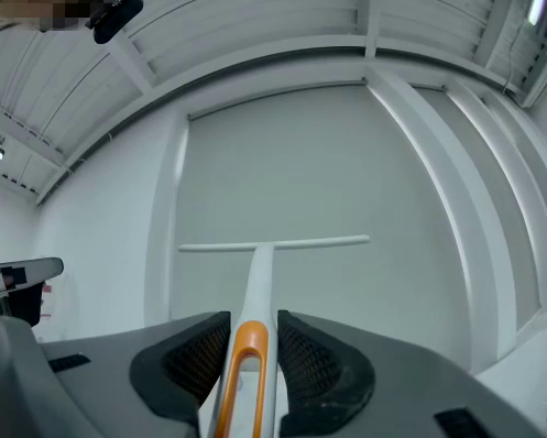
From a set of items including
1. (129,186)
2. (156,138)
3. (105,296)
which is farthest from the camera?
(156,138)

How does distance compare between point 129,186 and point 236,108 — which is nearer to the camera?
point 129,186

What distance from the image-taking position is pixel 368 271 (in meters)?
0.637

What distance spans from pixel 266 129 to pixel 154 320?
4.099 ft

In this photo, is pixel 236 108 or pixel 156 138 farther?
pixel 236 108

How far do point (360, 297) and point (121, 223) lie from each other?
1262 mm

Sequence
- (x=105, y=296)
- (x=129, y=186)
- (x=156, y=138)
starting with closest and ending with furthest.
(x=105, y=296) < (x=129, y=186) < (x=156, y=138)

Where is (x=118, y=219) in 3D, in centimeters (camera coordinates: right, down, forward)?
(-91.6, -1.1, 74.6)

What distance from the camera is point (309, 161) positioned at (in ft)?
2.889

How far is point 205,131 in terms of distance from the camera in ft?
3.677

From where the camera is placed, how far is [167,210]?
840 millimetres

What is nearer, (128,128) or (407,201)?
(407,201)

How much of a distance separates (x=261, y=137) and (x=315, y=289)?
91.8 cm

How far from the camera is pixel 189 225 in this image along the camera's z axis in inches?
32.64

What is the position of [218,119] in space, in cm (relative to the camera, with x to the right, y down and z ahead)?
(-41.1, -78.6, 115.6)

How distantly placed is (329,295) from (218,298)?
0.475 meters

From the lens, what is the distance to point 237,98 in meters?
1.190

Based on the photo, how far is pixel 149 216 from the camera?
2.320ft

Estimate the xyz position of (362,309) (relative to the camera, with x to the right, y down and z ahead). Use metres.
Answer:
(0.366, 0.356, 0.580)

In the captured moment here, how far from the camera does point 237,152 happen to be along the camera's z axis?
97.9cm

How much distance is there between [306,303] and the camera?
0.620 meters

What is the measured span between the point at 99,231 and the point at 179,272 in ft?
2.258

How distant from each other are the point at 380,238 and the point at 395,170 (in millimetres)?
416
